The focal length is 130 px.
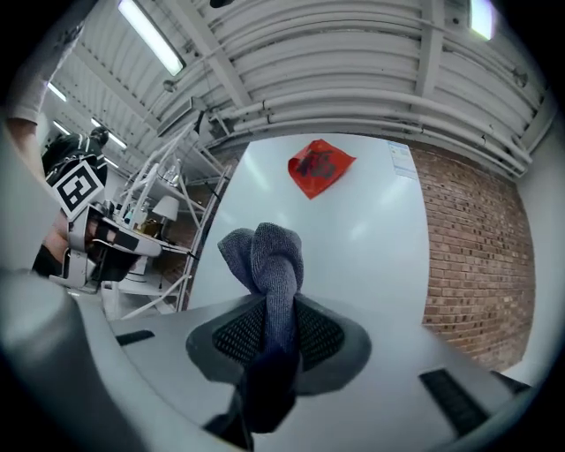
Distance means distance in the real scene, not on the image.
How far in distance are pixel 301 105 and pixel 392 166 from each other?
1.35 meters

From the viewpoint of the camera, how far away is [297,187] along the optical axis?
0.30 m

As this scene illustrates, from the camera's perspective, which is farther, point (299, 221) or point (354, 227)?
point (299, 221)

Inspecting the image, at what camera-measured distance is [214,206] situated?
1268 mm

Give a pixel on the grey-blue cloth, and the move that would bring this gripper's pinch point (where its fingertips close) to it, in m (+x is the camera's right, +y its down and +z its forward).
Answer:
(265, 255), offset (-0.005, -0.032, -0.005)

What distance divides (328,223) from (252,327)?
0.22m

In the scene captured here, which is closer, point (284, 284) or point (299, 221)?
point (284, 284)

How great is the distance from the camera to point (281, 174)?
1.085 feet

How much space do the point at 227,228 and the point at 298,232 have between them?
0.602 ft

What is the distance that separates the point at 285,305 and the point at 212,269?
0.905 feet

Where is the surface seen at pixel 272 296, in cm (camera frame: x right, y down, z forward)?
(-0.7, 5.0, 9.2)

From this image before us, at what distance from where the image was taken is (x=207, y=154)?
1.06 m

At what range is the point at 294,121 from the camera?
1119 millimetres

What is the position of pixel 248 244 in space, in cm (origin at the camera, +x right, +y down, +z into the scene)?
(-2.8, 1.3, 11.1)

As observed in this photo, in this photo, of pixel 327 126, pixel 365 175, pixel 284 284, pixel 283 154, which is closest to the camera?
pixel 284 284

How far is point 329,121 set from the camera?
1.01 meters

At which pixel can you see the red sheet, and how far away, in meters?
(320, 166), 0.292 meters

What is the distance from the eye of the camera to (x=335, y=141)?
318 mm

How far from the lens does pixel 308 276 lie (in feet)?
0.77
